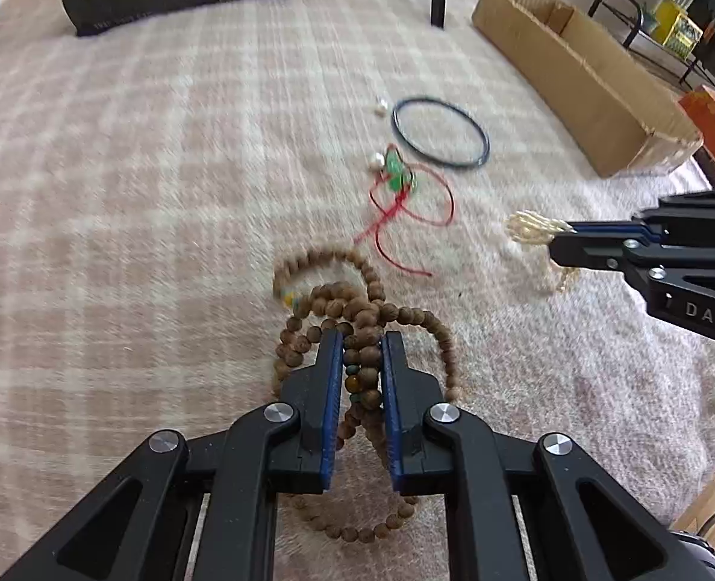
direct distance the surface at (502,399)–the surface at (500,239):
0.092 meters
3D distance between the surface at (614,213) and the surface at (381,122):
0.198 meters
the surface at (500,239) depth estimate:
0.204 meters
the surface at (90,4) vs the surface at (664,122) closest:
the surface at (90,4)
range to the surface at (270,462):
0.068 meters
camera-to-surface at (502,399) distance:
0.166 meters
